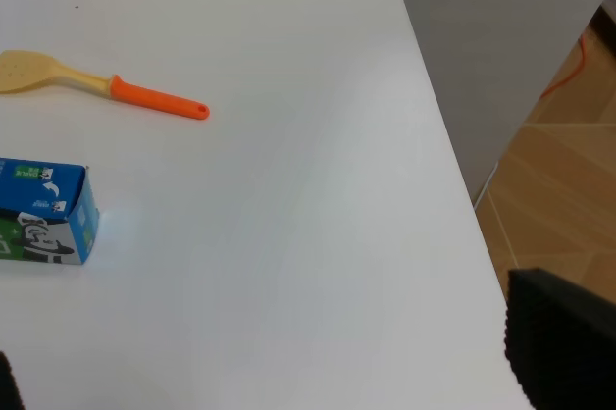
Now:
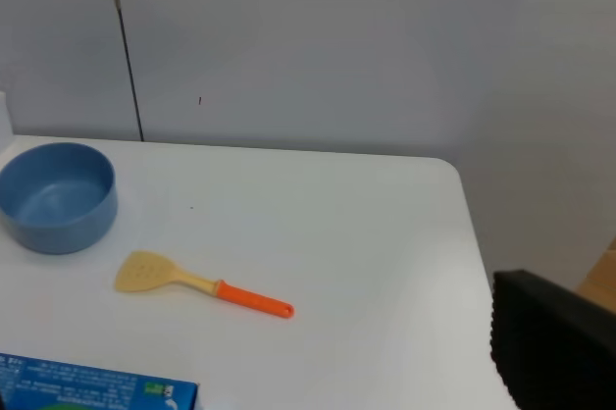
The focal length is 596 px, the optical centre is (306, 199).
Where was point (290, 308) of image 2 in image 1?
[204, 108]
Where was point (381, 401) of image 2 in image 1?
[313, 199]
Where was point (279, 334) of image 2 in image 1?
[191, 136]
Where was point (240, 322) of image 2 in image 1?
[143, 124]
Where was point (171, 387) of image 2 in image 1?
[50, 170]
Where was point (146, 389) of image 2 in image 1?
[17, 173]
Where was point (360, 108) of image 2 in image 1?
out of view
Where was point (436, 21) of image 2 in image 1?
out of view
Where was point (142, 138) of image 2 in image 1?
out of view
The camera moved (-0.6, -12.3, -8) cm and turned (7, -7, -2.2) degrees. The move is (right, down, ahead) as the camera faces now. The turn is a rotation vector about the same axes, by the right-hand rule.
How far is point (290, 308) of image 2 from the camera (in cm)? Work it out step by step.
In image 1: (204, 108)
Lens distortion: small
Without the rotation = (204, 108) rotated by (-7, 7, 2.2) degrees = (281, 180)
Disparity in y = 180 - 308 = -128 px
Pixels from centre = 180 - 199 = -19 px
Depth = (focal length * move down - pixels from centre * move ahead) / disparity = (596 * (-12.3) - (-19) * (-8)) / (-128) = (-7330.8 - 152) / (-128) = -7482.8 / (-128) = 58.5 cm
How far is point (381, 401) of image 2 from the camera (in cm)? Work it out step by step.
In image 1: (313, 199)
Lens distortion: small
Without the rotation = (313, 199) rotated by (-7, 7, 2.2) degrees = (385, 274)
Disparity in y = 274 - 401 = -127 px
Pixels from centre = 274 - 199 = 75 px
Depth = (focal length * move down - pixels from centre * move ahead) / disparity = (596 * (-12.3) - 75 * (-8)) / (-127) = (-7330.8 - (-600)) / (-127) = -6730.8 / (-127) = 53.0 cm
